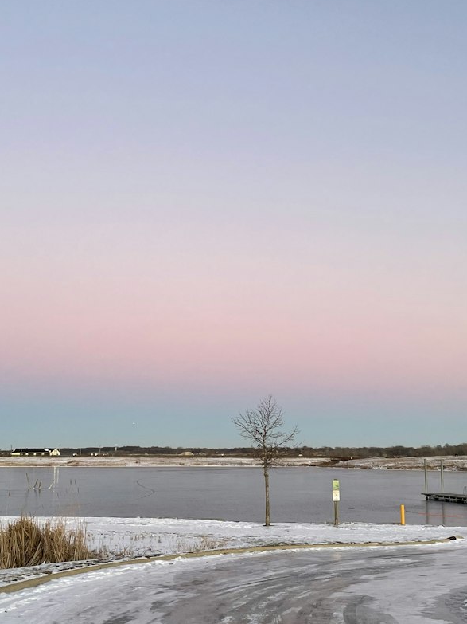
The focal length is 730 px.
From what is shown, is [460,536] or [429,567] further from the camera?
[460,536]

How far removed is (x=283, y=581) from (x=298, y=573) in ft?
3.63

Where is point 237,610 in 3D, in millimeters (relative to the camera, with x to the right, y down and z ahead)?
(56, 3961, 9521)

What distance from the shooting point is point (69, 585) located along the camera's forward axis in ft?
37.3

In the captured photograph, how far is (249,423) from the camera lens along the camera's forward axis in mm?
32444

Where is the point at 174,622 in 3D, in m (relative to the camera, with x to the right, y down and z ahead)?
(-0.71, 3.78, 8.76)

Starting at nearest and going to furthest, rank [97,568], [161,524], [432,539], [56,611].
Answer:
[56,611], [97,568], [432,539], [161,524]

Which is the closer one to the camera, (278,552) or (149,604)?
(149,604)

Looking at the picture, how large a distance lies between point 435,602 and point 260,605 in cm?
255

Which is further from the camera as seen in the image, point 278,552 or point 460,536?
point 460,536

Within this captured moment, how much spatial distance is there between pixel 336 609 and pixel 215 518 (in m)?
26.9

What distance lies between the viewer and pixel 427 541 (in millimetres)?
20864

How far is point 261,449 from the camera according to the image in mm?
32493

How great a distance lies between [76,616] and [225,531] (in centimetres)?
1599

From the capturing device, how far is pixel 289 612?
31.0ft

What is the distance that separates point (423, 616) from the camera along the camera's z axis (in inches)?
360

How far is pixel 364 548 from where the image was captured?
18.4m

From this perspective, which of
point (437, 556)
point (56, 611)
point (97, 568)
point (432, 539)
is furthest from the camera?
point (432, 539)

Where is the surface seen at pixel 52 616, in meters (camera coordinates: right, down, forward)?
(-2.24, 3.79, 9.00)

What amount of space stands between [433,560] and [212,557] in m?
4.88

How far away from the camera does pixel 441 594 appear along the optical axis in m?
11.0

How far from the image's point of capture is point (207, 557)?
15.5m

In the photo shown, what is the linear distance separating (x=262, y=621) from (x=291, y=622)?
363 mm
